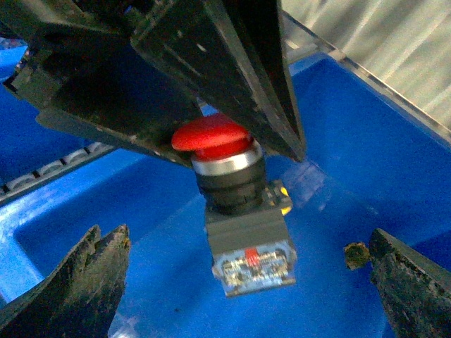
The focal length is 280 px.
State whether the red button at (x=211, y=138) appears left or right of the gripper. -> Left
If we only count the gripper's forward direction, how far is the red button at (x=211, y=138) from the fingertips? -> 1.2 centimeters
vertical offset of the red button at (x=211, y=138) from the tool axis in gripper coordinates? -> 3.2 centimeters up
